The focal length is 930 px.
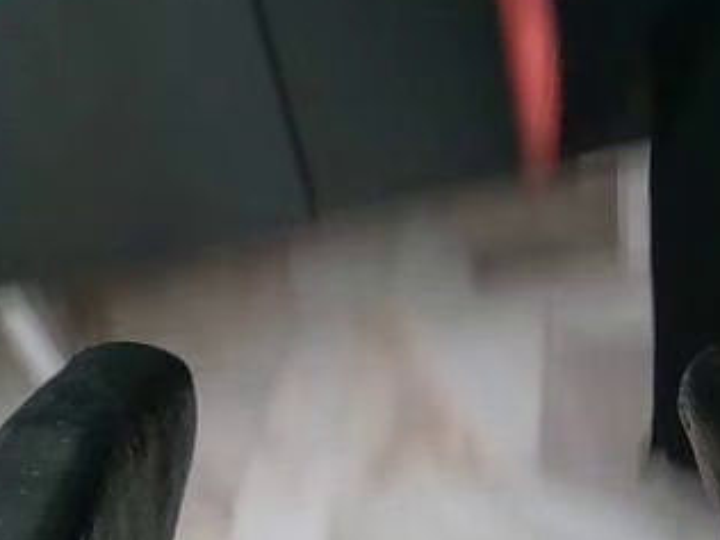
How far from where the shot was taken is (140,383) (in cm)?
8.5

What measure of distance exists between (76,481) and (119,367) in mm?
20

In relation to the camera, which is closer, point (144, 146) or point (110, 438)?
point (110, 438)

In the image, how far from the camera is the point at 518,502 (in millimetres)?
935

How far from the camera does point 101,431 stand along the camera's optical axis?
0.246ft

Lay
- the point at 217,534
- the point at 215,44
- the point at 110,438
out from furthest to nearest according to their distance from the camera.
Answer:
the point at 217,534
the point at 215,44
the point at 110,438

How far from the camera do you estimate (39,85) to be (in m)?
0.828

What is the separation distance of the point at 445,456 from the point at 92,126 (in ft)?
1.614

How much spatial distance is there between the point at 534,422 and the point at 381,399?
182mm

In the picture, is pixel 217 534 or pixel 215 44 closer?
pixel 215 44

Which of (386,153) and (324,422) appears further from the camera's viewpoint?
(324,422)

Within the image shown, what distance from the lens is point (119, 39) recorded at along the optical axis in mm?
813

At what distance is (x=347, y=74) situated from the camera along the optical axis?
84.3 cm

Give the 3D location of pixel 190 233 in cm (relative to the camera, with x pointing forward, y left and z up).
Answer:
(91.9, 16.5, 3.3)

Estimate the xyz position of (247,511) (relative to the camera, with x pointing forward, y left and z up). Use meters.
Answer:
(0.999, 0.122, -0.263)

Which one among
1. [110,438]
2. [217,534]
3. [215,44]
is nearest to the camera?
[110,438]

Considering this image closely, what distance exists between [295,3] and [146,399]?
30.15 inches

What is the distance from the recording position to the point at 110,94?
0.836m

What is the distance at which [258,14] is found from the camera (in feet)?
2.664

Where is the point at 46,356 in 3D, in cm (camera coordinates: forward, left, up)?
(109.4, 36.5, -10.3)

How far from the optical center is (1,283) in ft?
3.068

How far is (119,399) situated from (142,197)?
0.836m
